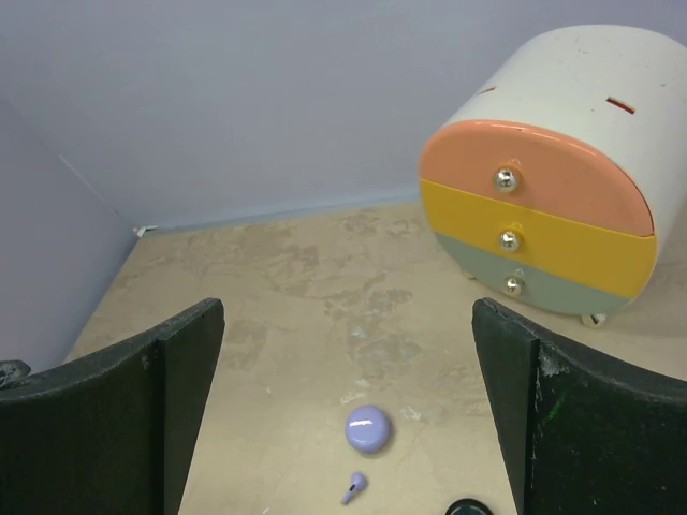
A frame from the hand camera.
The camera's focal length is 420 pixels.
> Please determine how far apart pixel (x=507, y=236) and pixel (x=294, y=303) are. Measure in cm. Tell me briefly.
Straight line: 33.8 cm.
> Tell me the distance from the viewpoint to pixel (x=48, y=77). Measure in cm. Tell me briefly.
Somewhere near 65.6 cm.
> At what distance from the camera does pixel (x=136, y=260) appear, in cm? Tell me briefly.
84.1 cm.
> For this image, determine the depth of pixel (x=294, y=303). Measure in cm. Tell me briefly.
Around 63.1 cm.
> Can you tell how far pixel (x=421, y=408) is from the camera, in cm? Tell me briefly.
Estimated at 47.0 cm.
> Measure how far pixel (x=421, y=408) and pixel (x=136, y=260) are from each other. Measure in cm. Tell me briefly.
Somewhere around 65.1 cm.
> Quick one: depth of pixel (x=507, y=236), in cm? Tell me briefly.
40.1 cm or so.
> What is the distance between the camera and pixel (x=646, y=297), in cm? Tell me briefly.
46.4 cm or so.
